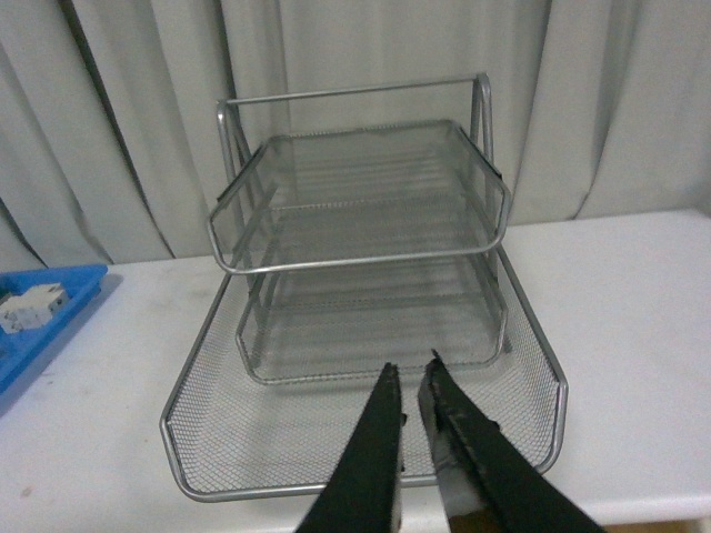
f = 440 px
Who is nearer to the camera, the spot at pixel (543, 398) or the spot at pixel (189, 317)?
the spot at pixel (543, 398)

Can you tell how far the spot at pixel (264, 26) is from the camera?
approx. 0.538 m

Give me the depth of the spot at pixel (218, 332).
approx. 0.368 m

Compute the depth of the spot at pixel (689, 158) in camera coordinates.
approx. 0.614 m

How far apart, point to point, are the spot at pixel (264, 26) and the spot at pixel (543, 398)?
approx. 0.517 m

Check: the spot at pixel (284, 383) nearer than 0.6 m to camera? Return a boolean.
true

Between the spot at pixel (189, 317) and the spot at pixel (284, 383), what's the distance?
approx. 0.230 m

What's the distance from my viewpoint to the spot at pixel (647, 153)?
approx. 0.614 m

